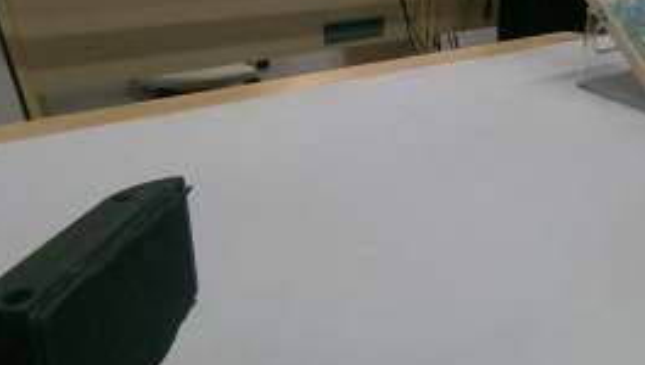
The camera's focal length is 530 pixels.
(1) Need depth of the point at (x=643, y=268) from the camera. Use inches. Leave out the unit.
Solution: 9.7
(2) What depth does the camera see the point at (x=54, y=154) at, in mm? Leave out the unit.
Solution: 388
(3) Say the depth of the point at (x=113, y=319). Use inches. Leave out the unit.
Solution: 2.8
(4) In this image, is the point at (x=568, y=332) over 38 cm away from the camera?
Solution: No
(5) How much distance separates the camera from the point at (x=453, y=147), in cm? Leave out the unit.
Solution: 37.5
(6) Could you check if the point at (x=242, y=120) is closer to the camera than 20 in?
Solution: Yes
